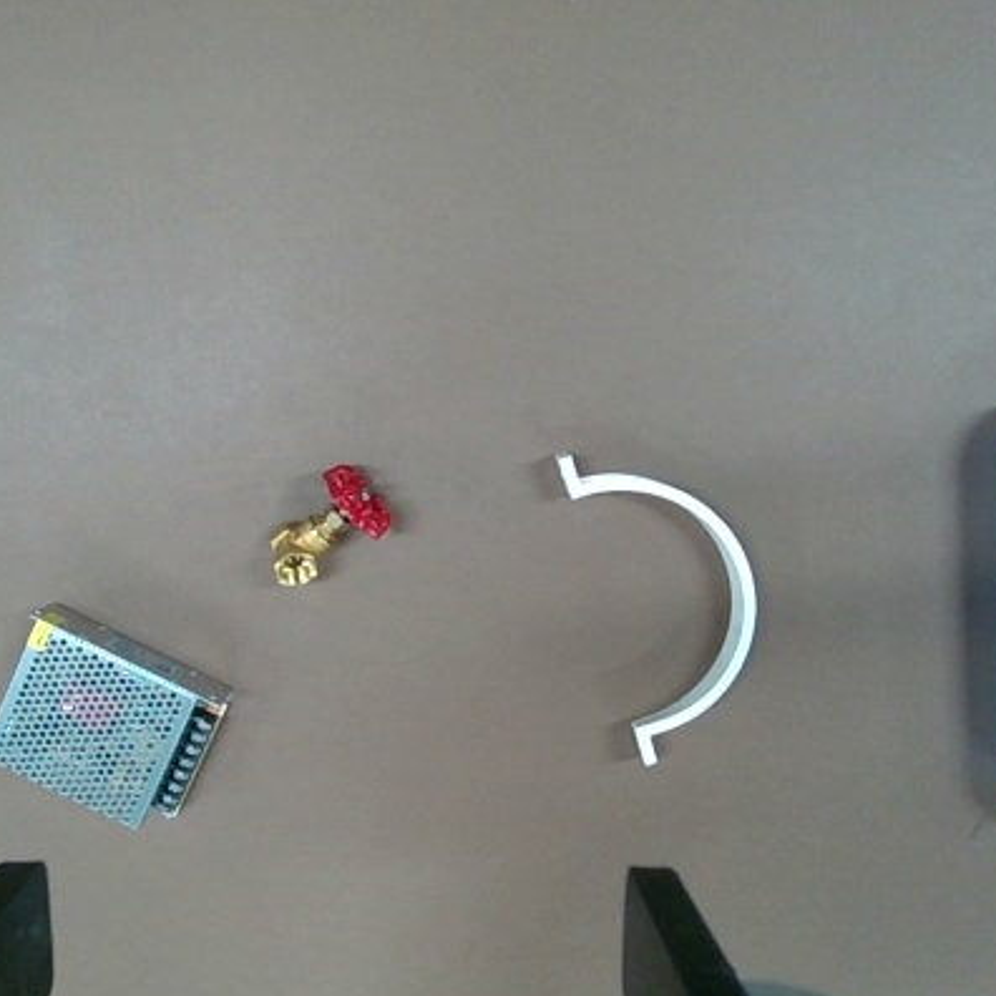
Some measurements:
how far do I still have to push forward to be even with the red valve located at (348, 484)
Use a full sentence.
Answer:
Projected onto the approach axis, the distance from the fingertips to the red valve located at (348, 484) comes to 40.9 cm.
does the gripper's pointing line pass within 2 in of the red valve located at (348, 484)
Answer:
no
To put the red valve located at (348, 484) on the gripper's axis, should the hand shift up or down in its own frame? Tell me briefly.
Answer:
It's up.
